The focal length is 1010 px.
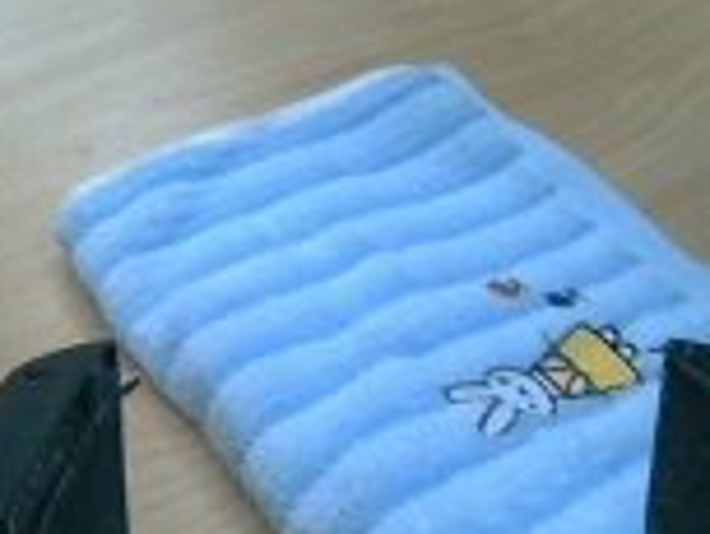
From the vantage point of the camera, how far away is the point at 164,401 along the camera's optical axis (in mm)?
259

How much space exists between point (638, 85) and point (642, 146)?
0.04m

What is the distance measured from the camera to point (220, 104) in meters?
0.37

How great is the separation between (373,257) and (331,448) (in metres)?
0.07

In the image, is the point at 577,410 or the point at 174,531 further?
the point at 577,410

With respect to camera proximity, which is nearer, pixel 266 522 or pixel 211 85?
pixel 266 522

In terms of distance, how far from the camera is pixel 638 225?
310 millimetres

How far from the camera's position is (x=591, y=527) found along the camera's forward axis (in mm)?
227

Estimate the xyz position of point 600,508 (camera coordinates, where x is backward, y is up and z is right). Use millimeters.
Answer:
(-232, -56, 56)

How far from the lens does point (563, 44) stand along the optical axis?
42.3 cm

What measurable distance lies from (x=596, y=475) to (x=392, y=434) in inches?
1.95

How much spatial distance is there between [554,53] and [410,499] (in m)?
0.25

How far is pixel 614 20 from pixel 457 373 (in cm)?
24.3

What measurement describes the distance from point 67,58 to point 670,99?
0.753ft

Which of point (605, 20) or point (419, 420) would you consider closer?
point (419, 420)

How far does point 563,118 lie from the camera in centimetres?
38.1

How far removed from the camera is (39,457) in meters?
0.08

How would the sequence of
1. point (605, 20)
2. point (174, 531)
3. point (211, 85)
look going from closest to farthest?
point (174, 531) < point (211, 85) < point (605, 20)

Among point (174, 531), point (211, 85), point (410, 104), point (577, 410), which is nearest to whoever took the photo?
point (174, 531)

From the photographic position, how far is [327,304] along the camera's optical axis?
0.885 feet

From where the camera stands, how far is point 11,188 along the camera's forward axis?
1.050 feet

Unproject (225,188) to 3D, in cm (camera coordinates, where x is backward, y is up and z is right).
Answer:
(-30.3, 2.3, -3.9)

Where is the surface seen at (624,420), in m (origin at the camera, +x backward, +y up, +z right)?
(-0.255, -0.039, 0.067)
